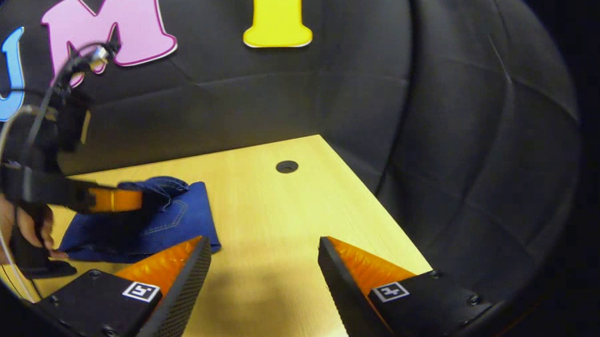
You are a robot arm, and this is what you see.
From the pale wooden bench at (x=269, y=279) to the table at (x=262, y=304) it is 1.9 in.
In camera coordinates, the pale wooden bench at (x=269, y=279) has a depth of 10.6 in.
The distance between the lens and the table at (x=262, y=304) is 9.1 in.
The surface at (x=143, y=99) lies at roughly 15.1 in from the camera.
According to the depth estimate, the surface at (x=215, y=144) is 21.9 in from the camera.
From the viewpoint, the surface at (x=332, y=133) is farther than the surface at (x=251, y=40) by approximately 10.1 in.
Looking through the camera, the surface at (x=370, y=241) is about 12.9 in away.
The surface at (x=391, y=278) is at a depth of 3.7 in.
